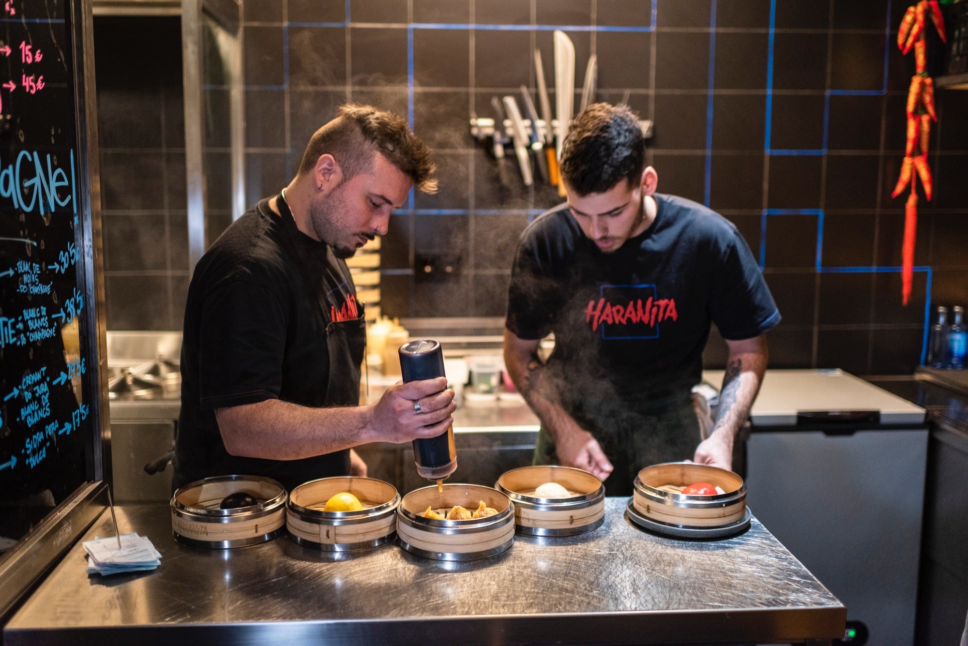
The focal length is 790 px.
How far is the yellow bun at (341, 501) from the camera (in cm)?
161.3
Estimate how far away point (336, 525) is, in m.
1.552
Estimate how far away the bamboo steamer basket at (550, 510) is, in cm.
163.0
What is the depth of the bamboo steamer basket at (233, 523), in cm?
156.7
